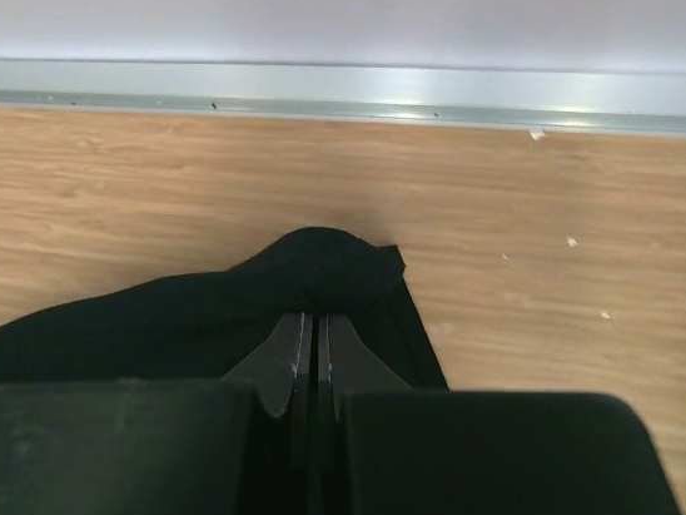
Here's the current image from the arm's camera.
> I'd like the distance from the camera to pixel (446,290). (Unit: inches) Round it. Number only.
10
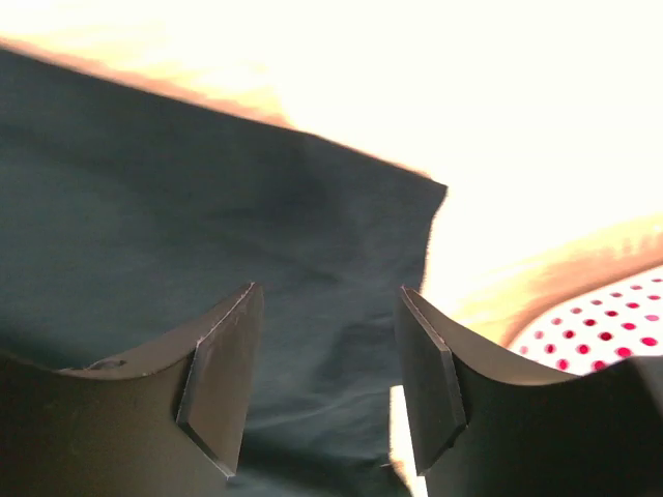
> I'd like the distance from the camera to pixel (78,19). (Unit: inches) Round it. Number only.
5
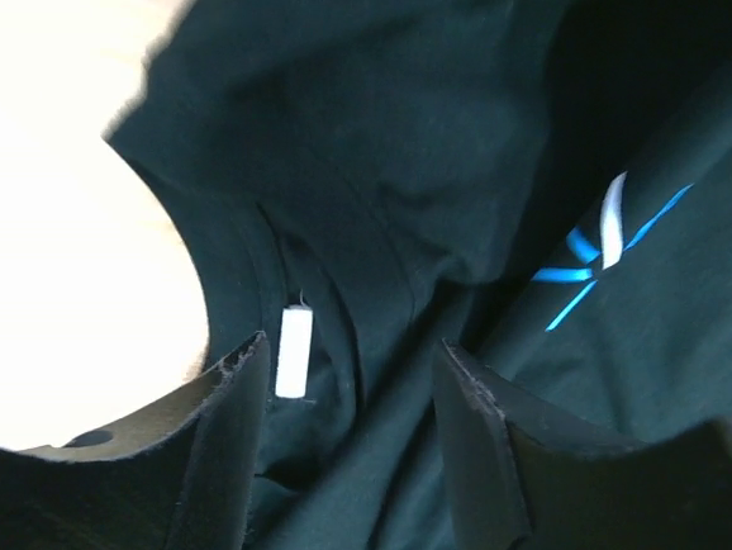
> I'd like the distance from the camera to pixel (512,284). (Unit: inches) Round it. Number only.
7
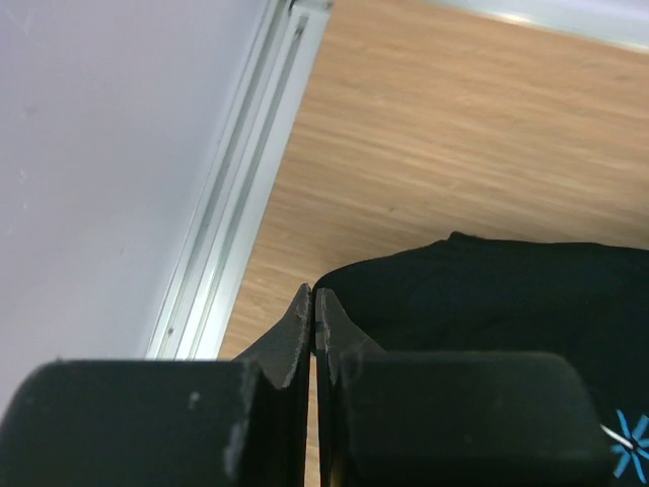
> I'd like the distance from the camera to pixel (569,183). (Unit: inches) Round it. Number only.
14
